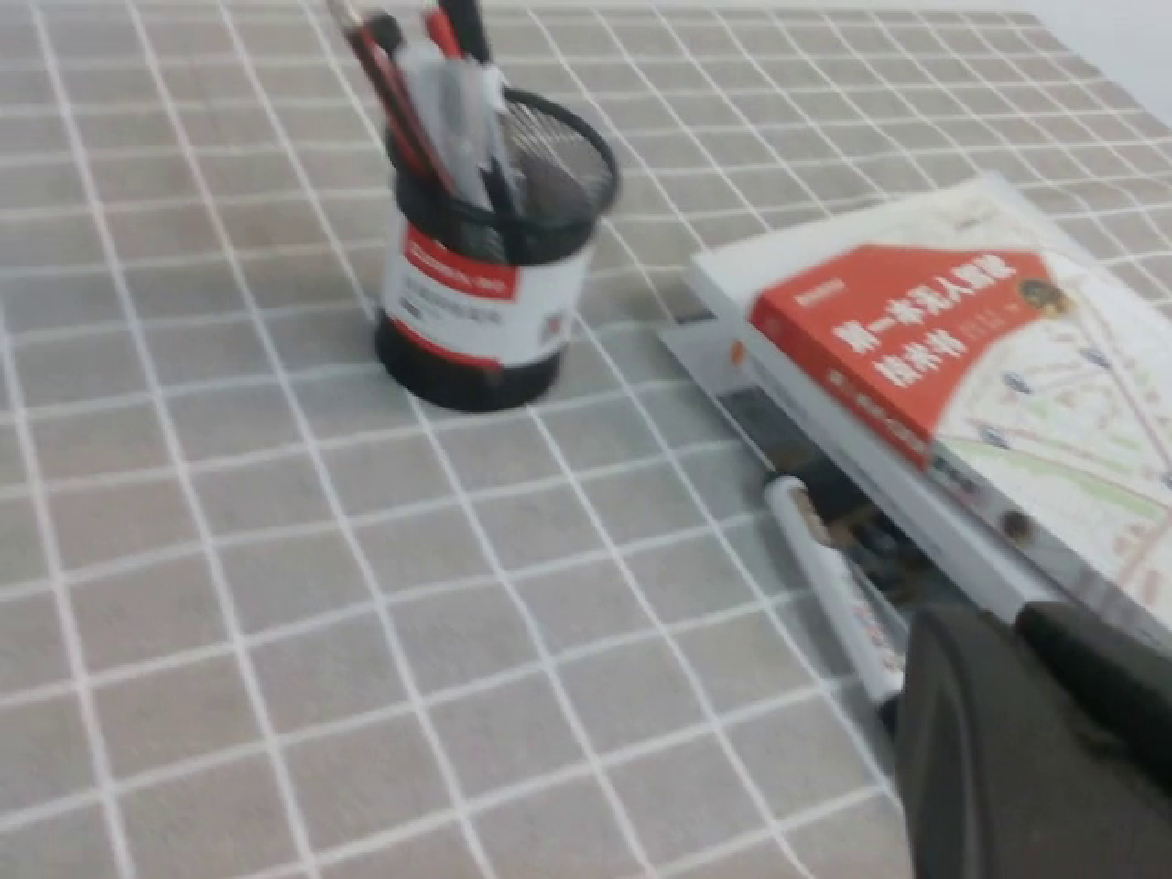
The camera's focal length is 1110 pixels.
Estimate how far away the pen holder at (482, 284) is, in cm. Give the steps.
Actual size ≈ 13.5 cm
Edge pixels: (435, 404), (535, 95)
Apparent size = √((535 − 435)² + (404 − 95)²) = 325 px
Depth = focal length × actual size / apparent size = 1110 × 13.5 / 325 = 46.1 cm
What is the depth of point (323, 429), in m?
0.445
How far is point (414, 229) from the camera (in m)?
0.418
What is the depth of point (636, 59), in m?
0.712
